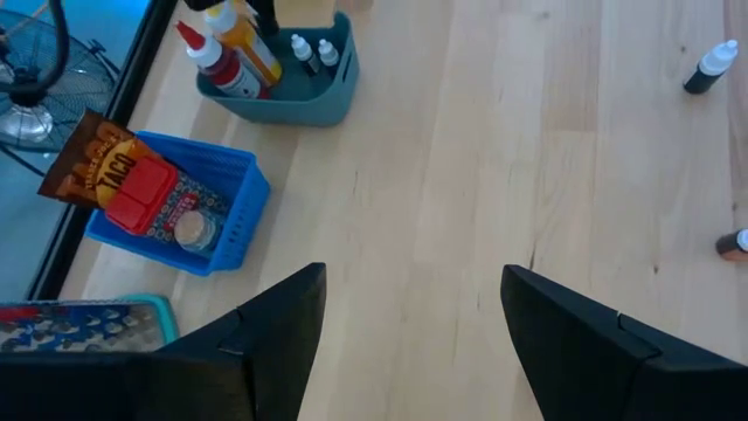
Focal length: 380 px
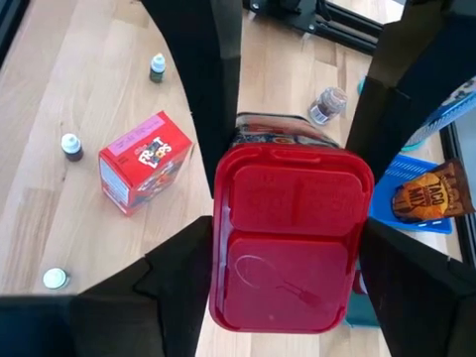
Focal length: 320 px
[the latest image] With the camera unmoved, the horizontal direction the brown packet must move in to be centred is left.
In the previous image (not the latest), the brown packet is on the left.
